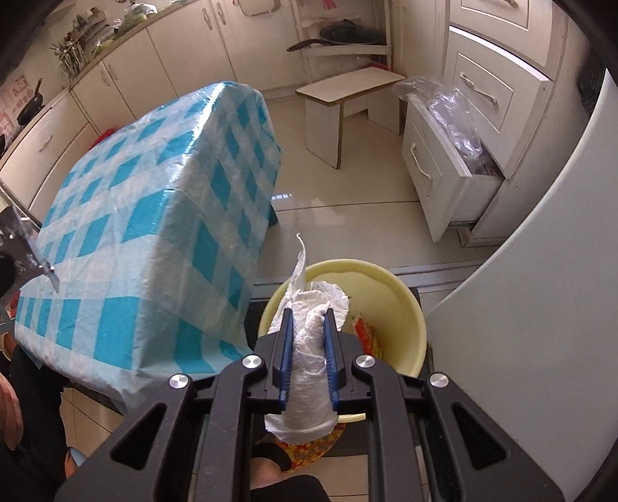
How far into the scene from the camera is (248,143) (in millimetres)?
444

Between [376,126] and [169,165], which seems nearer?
[169,165]

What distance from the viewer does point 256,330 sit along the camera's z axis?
1.775 feet

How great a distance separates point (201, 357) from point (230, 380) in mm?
196

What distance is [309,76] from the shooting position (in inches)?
31.63

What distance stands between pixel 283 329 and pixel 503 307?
0.789 ft

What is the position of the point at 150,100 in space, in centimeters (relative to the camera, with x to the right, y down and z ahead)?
(-94.3, -94.5, 93.6)

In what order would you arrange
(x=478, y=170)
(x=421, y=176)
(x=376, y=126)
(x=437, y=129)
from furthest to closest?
1. (x=376, y=126)
2. (x=421, y=176)
3. (x=437, y=129)
4. (x=478, y=170)

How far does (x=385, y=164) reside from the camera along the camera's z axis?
74.8 cm

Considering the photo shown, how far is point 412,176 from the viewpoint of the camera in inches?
23.10

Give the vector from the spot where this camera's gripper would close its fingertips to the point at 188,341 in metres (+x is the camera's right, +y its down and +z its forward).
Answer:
(-0.119, 0.045, 0.072)

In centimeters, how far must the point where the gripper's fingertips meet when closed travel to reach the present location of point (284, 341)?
4.0

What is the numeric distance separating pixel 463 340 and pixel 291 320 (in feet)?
1.010

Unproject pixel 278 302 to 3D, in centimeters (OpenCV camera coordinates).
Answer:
(-4.1, 5.9, 31.6)

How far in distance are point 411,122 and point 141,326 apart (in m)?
0.664

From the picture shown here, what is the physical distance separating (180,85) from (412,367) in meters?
1.533

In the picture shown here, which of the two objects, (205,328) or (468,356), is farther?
(468,356)

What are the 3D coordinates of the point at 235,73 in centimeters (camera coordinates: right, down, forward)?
(-38.5, -96.2, 91.4)

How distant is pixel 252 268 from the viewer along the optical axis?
43.1 cm

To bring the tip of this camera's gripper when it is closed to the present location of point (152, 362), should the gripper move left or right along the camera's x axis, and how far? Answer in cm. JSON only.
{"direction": "left", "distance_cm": 12.0}

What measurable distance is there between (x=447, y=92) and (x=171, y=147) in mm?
545

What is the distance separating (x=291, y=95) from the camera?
1067 millimetres

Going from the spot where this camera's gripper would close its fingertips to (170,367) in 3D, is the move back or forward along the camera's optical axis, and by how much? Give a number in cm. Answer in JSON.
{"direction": "forward", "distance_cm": 2.9}

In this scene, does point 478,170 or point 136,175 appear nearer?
point 136,175

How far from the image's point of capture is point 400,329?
33.7cm

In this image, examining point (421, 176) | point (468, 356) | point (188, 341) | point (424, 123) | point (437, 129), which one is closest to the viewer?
point (188, 341)

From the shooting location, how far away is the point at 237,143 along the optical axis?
380mm
